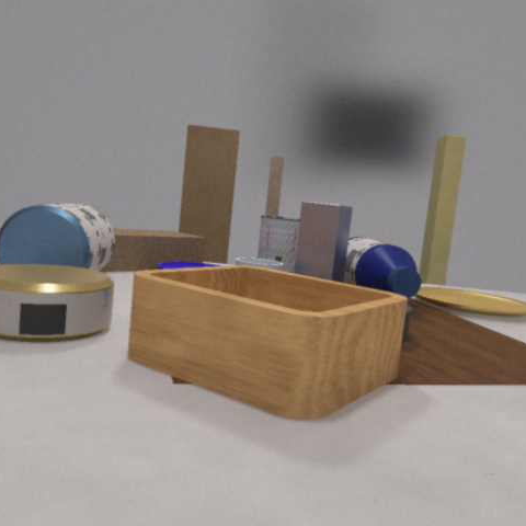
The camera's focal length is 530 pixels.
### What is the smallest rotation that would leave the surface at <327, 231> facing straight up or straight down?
90°

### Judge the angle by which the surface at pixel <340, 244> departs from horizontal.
89°

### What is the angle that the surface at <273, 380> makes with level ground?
90°

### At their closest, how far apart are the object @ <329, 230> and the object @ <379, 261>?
0.016 m

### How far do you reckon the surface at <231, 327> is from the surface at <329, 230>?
0.280 m

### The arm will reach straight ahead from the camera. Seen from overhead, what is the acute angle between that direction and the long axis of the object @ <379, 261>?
9°

